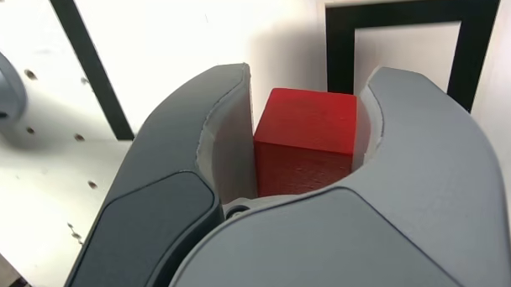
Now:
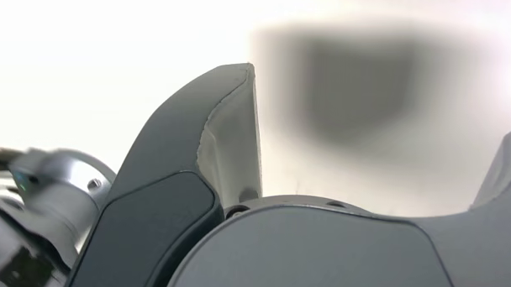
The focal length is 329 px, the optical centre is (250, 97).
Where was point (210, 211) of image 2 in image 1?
on the gripper
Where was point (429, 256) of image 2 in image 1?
on the gripper
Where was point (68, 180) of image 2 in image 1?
out of view
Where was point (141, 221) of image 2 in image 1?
on the gripper
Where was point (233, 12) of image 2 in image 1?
out of view
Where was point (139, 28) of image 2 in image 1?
out of view
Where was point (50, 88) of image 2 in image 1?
out of view
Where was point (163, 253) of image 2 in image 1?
on the gripper
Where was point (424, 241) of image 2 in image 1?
on the gripper
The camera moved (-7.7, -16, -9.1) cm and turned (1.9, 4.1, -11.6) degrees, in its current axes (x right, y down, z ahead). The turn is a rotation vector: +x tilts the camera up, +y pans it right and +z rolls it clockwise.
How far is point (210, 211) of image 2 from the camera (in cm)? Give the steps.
In image 1: it moves with the camera, so can't triangulate
Depth by eye ~ 6.6 cm
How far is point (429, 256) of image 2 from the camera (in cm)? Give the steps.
In image 1: it moves with the camera, so can't triangulate
Depth by eye ~ 5.1 cm
